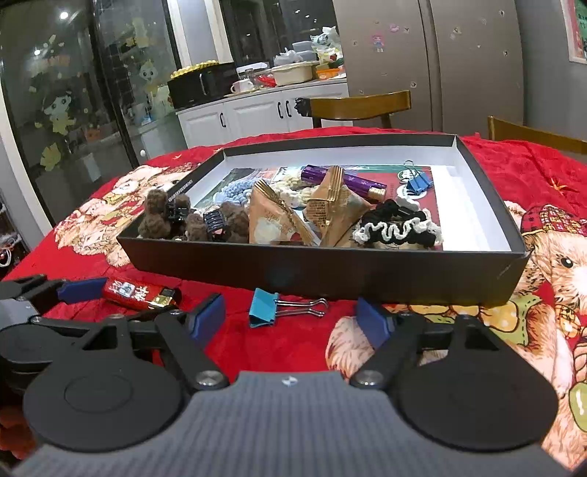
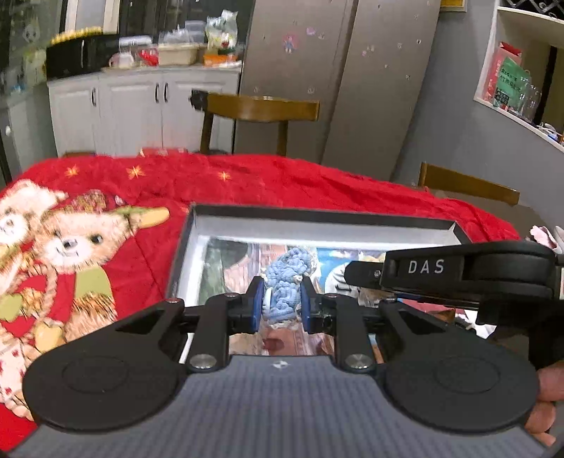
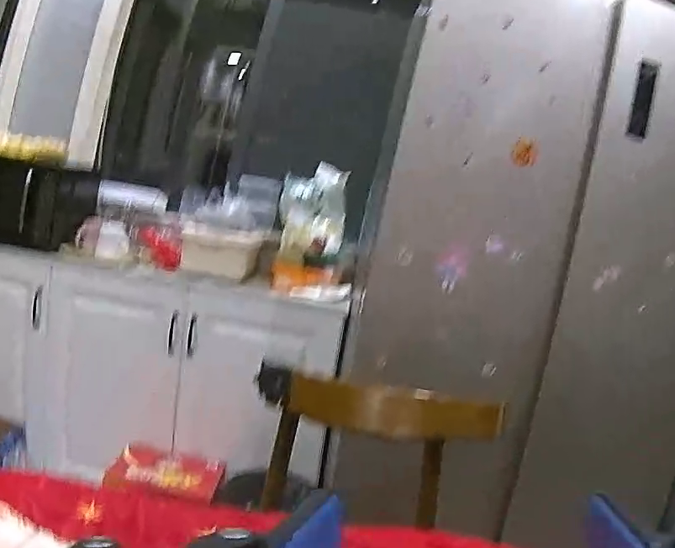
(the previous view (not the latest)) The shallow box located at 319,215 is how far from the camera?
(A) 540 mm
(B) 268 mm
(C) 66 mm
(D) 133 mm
(B)
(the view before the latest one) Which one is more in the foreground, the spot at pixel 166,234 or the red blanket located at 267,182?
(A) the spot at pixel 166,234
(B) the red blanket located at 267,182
(A)
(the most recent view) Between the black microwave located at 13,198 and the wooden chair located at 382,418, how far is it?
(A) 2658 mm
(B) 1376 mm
(B)
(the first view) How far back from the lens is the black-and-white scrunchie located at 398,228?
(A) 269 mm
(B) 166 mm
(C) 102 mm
(B)
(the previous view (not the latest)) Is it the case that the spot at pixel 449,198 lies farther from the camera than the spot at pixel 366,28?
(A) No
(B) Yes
(A)
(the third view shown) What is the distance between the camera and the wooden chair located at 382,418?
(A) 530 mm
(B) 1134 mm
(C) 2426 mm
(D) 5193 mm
(B)
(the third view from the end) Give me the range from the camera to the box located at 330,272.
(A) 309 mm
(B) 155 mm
(B)
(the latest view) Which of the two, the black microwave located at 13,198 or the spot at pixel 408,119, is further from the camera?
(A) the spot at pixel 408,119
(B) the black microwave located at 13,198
(B)
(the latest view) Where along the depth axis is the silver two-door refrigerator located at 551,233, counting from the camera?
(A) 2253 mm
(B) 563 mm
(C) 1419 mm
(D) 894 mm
(C)
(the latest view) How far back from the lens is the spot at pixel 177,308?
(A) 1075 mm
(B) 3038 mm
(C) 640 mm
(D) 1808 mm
(D)
